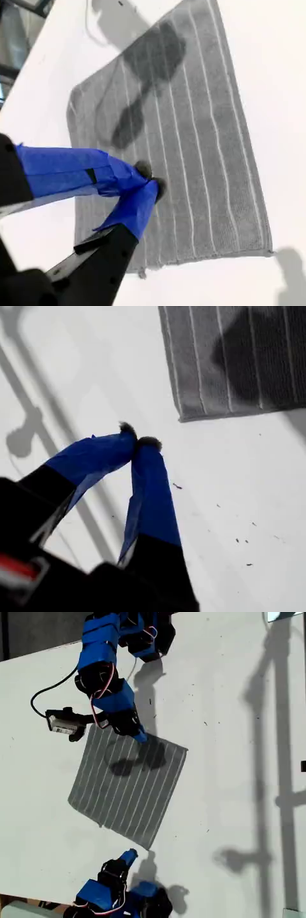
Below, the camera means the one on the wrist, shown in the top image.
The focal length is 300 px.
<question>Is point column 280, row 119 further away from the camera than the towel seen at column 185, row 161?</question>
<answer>No.</answer>
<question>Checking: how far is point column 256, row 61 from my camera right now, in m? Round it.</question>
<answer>Around 0.29 meters.</answer>
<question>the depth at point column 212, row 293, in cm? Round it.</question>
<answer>Around 28 centimeters.</answer>
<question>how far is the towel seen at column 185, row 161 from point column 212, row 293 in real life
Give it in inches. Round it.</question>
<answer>Around 5 inches.</answer>
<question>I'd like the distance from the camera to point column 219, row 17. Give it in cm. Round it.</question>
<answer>Around 33 centimeters.</answer>
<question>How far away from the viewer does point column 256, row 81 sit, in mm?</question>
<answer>Around 284 millimeters.</answer>
